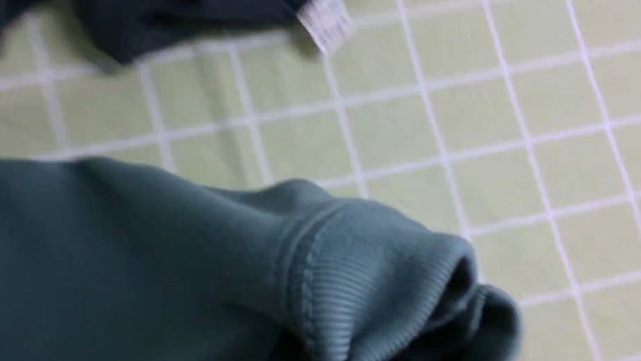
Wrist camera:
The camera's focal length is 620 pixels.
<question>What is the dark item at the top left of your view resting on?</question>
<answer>It is resting on a pale green surface with a grid of white lines.</answer>
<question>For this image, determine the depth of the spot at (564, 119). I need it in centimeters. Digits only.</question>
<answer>33.0</answer>
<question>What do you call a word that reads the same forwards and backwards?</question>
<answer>A word that reads the same forwards and backwards is called a palindrome.</answer>
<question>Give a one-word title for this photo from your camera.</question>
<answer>Fabric</answer>
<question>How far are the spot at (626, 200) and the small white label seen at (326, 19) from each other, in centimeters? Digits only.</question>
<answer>18.2</answer>
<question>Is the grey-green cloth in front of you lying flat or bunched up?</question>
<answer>The grey-green cloth is bunched up, with folds at its ribbed end.</answer>
